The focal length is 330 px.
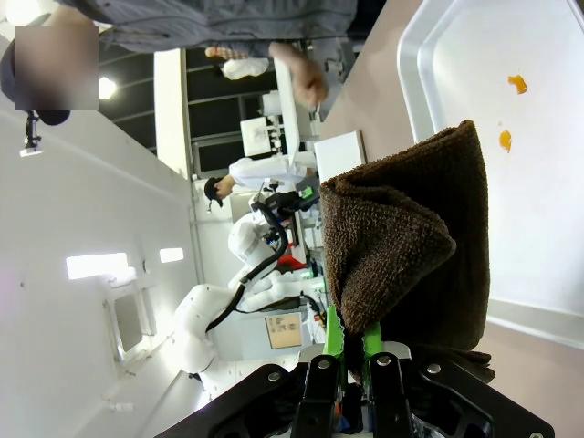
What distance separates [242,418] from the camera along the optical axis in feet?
0.27

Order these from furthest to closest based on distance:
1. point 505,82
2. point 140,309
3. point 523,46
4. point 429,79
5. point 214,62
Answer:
point 214,62 → point 140,309 → point 429,79 → point 505,82 → point 523,46

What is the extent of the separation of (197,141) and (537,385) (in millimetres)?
6500

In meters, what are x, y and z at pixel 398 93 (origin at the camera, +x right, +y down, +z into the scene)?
(0.175, -0.213, 0.475)

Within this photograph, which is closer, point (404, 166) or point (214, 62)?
point (404, 166)

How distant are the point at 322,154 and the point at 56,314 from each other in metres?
2.06

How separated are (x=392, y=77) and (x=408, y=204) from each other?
1.498 feet

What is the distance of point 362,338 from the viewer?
116mm

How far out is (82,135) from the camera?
97.58 inches

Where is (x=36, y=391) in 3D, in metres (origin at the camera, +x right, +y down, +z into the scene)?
(-1.455, 0.938, 1.364)

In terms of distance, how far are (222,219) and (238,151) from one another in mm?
1365

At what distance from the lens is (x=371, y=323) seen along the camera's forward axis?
116mm

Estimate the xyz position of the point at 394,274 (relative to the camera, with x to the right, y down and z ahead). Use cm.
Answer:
(3.7, 1.5, 11.0)

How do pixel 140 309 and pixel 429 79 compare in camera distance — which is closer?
pixel 429 79

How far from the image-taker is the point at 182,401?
3.55 metres

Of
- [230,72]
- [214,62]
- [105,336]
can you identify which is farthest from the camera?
[214,62]

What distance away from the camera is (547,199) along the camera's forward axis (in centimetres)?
21.8

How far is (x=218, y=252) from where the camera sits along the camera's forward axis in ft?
19.65

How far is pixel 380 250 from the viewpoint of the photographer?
4.44 inches

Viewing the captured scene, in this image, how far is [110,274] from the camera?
269.6cm

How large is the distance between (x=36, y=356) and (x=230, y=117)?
18.351 feet

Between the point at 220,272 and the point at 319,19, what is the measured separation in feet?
18.44

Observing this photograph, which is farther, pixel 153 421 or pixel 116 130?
pixel 116 130
